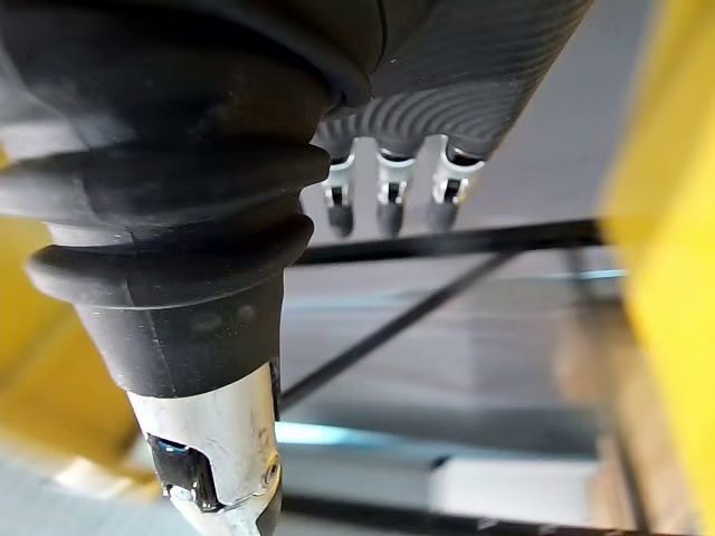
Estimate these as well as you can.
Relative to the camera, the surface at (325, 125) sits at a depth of 98 mm.
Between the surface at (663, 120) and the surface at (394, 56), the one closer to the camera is the surface at (394, 56).
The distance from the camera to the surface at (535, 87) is 81 mm.
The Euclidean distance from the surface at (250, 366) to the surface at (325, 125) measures 70 mm.
